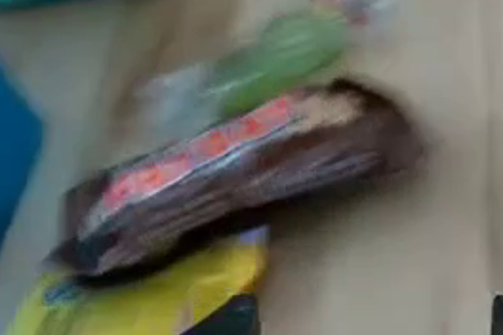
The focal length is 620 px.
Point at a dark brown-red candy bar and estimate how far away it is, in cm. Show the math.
Location: (326, 139)
Endpoints: (67, 237), (400, 111)
Span in the image = √((400 - 67)² + (237 - 111)²) = 356 px
Physical span ≈ 9.2 cm
Distance from the camera = focal length · physical span / span in the image = 620 · 9.2 / 356 = 16.0 cm
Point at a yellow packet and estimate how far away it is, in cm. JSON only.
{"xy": [84, 332], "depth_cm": 15.5}
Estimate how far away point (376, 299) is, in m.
0.146
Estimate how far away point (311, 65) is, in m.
0.189
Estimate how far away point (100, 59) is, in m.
0.232
